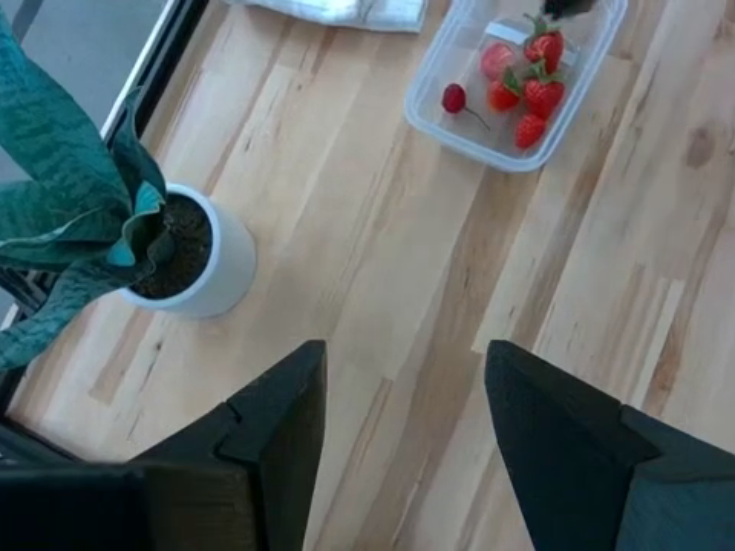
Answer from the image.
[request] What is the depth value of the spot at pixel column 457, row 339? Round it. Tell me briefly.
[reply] Looking through the camera, the spot at pixel column 457, row 339 is about 40 centimeters away.
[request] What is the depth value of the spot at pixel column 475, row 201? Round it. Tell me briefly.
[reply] Looking through the camera, the spot at pixel column 475, row 201 is about 42 centimeters away.
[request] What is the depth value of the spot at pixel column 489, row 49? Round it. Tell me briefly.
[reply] Looking through the camera, the spot at pixel column 489, row 49 is about 43 centimeters away.
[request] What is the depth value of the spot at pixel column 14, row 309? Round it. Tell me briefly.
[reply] Looking through the camera, the spot at pixel column 14, row 309 is about 45 centimeters away.
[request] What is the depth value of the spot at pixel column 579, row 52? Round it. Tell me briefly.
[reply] Looking through the camera, the spot at pixel column 579, row 52 is about 43 centimeters away.
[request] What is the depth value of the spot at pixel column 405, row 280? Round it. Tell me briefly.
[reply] Looking through the camera, the spot at pixel column 405, row 280 is about 42 centimeters away.
